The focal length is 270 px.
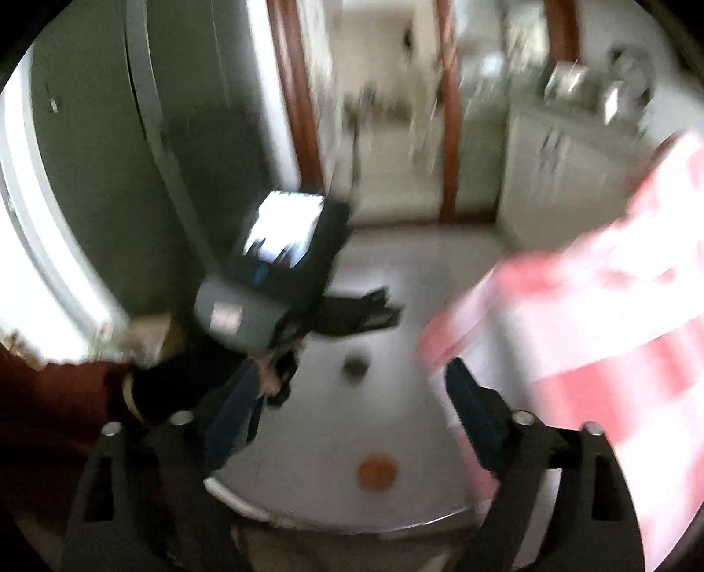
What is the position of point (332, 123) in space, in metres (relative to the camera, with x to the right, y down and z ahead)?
(-0.117, -0.910, 1.272)

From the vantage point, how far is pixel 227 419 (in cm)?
7.7

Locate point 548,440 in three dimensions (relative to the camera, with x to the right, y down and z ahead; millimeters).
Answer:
(58, 44, 55)

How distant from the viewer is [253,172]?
104.5cm

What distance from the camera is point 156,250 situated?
64.8 cm

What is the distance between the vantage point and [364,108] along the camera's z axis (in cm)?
120.9

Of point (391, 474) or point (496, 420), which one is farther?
point (391, 474)

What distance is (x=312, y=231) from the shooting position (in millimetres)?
177

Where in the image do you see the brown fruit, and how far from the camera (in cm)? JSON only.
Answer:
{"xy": [355, 366], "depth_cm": 41.7}

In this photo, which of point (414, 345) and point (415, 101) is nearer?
point (414, 345)

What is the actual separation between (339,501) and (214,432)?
299 millimetres

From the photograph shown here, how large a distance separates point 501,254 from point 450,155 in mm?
602

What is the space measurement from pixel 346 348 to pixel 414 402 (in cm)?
14.5

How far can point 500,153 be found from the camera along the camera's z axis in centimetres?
123.3

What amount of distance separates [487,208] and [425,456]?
1546 mm

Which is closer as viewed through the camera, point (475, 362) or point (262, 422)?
point (475, 362)

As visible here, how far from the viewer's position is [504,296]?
194 mm

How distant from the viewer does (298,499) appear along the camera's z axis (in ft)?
0.890
